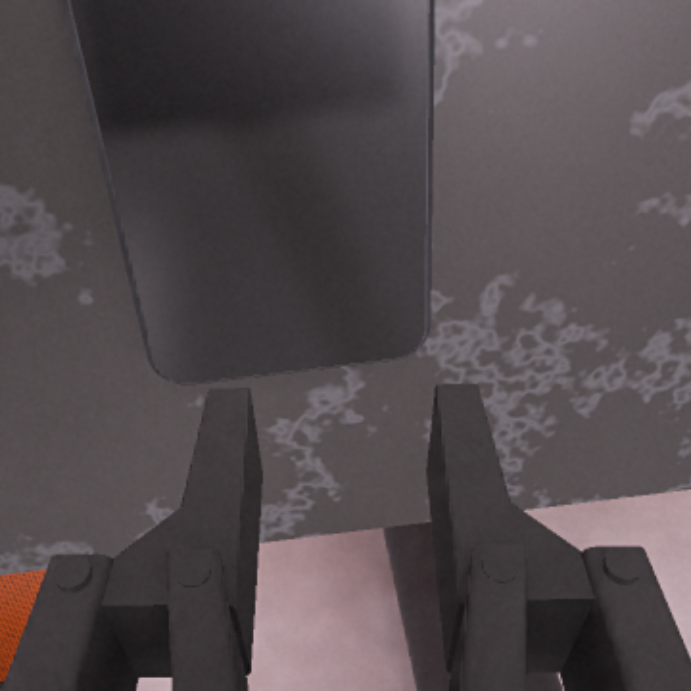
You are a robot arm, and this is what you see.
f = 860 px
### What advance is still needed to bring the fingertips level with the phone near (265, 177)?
8.1 cm

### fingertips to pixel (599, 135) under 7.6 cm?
no

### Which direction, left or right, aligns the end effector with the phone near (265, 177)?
left

